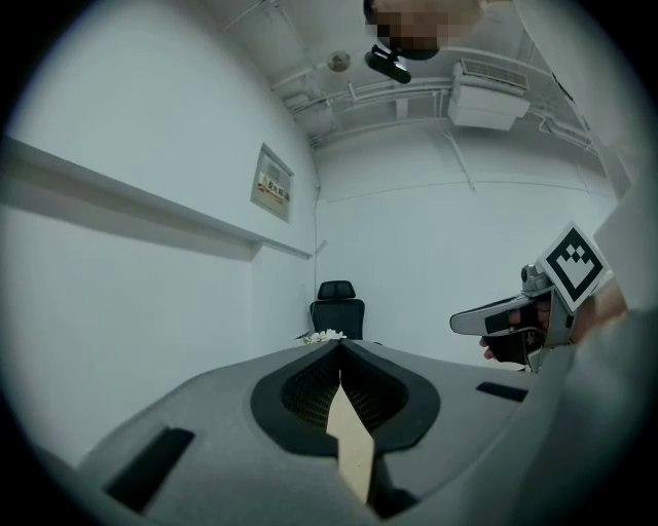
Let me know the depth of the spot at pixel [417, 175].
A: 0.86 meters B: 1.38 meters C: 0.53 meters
B
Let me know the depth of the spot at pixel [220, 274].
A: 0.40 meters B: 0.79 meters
B
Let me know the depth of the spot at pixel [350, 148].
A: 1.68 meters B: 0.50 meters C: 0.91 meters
A
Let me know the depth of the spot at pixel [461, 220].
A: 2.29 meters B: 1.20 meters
B
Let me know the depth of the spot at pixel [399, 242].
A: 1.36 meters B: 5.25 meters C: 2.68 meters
A
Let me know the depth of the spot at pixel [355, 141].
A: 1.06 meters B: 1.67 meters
B
